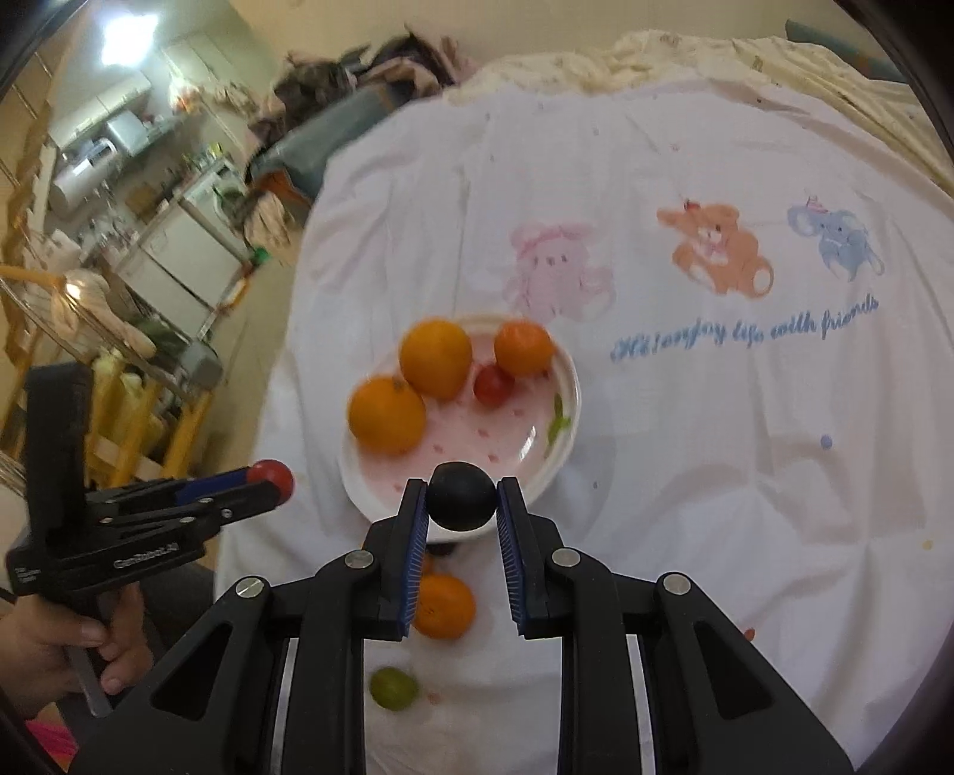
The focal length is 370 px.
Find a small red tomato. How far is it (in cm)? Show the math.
Pixel: (493, 385)
Edges: (475, 374), (508, 399)
Size in the image = √((508 - 475)² + (399 - 374)²) = 41 px
Real size ≈ 3.1 cm
Distance from the camera = focal length · real size / size in the image = 370 · 3.1 / 41 = 28.0 cm
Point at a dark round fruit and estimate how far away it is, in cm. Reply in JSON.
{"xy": [462, 496], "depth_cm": 11.3}
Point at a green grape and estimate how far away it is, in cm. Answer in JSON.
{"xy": [392, 689], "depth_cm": 17.6}
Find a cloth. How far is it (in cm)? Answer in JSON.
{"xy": [716, 448], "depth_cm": 19.6}
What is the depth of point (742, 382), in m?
0.206
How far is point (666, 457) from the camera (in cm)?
20.7
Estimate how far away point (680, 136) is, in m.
0.350
